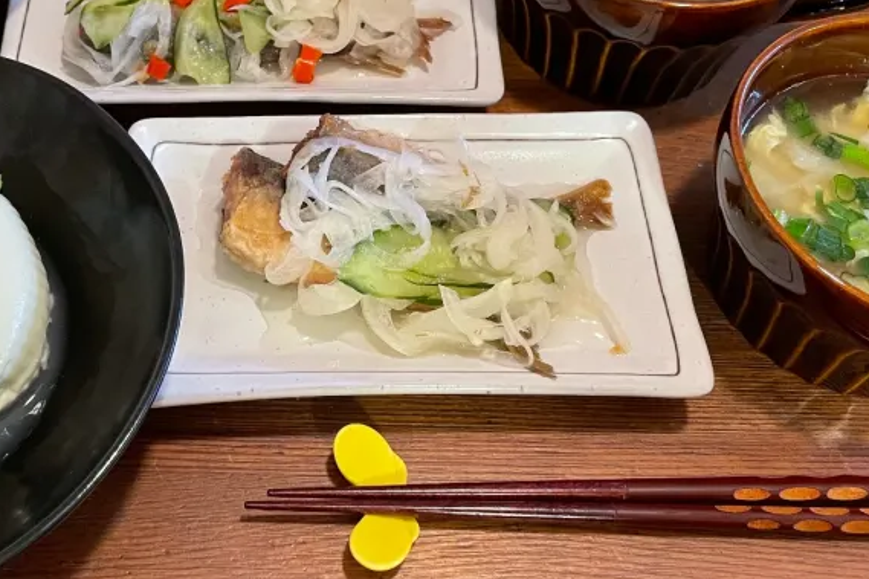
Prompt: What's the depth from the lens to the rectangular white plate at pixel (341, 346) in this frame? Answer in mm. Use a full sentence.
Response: The range from the camera to the rectangular white plate at pixel (341, 346) is 346 millimeters.

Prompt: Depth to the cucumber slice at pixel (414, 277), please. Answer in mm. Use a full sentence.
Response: The cucumber slice at pixel (414, 277) sits 354 millimeters from the camera.

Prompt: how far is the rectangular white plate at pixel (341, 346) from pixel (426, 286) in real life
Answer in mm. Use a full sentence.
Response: The distance separating pixel (426, 286) and the rectangular white plate at pixel (341, 346) is roughly 31 millimeters.

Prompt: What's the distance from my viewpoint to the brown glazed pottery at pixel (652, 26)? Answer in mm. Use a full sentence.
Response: The z-distance from the camera to the brown glazed pottery at pixel (652, 26) is 364 millimeters.

